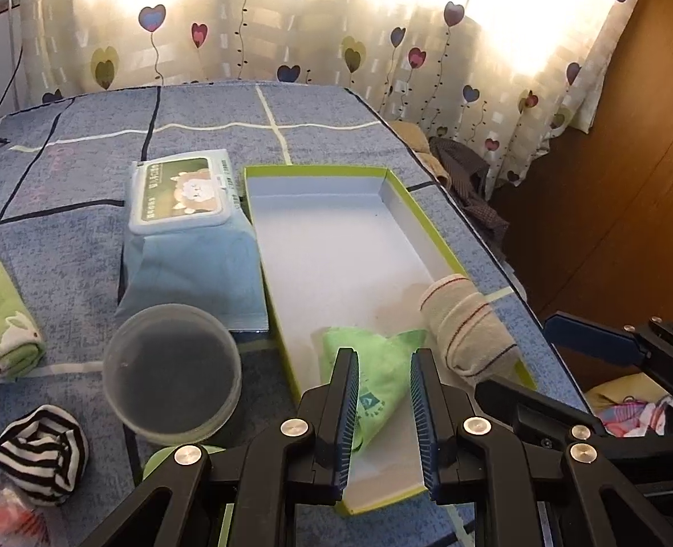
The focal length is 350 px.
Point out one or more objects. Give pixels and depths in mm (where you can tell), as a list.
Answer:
- folded green towel [1,321]
- striped black-and-white roll [41,452]
- green-rimmed tray [440,247]: 292 mm
- green cloth [378,361]: 223 mm

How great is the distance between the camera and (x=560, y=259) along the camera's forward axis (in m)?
0.875

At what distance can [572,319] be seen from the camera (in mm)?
153

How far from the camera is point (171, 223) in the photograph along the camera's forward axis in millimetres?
182

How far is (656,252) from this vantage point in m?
0.595

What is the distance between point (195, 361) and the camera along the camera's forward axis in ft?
0.505

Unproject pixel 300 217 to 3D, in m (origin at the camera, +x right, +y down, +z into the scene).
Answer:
(-0.034, -0.051, 0.318)

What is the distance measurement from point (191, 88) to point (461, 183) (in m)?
0.642

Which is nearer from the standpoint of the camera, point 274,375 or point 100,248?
point 274,375

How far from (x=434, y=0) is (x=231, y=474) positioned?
830 mm

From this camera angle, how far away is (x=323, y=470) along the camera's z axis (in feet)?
0.235

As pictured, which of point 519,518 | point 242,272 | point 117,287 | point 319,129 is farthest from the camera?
point 319,129

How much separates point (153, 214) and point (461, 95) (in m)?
0.856

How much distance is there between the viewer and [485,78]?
2.394 ft

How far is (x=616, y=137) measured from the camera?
642mm

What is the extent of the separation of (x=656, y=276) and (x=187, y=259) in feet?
3.184

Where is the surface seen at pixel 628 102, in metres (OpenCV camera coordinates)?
(0.731, -0.447, 0.581)

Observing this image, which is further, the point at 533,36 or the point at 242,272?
the point at 533,36
